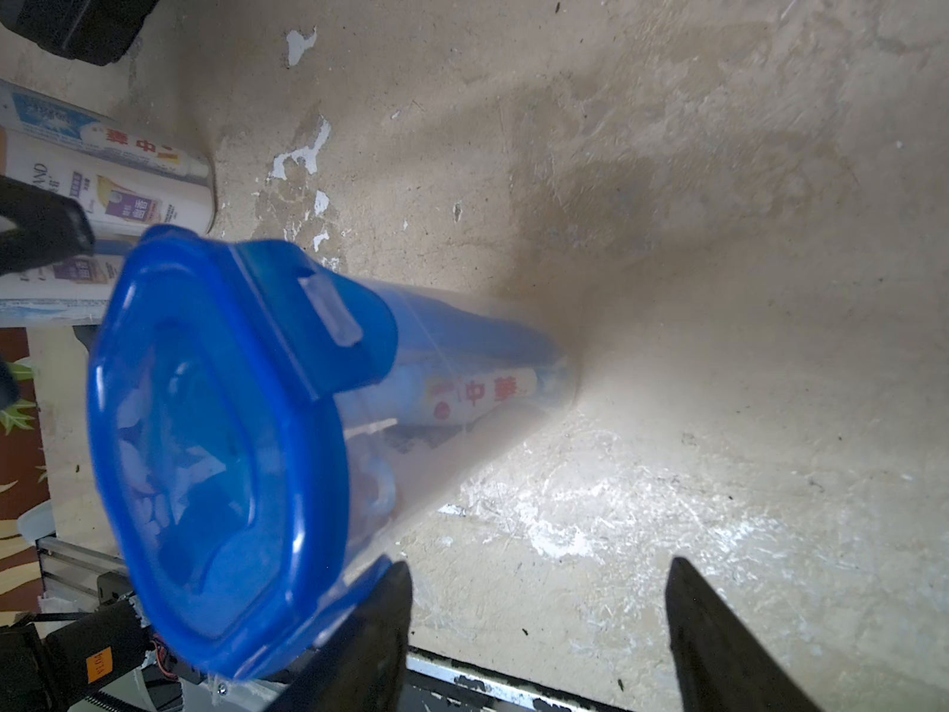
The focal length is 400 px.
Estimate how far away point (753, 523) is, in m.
0.173
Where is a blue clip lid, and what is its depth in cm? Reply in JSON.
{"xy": [236, 334], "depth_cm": 7.0}
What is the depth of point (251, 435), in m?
0.072
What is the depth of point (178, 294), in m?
0.079
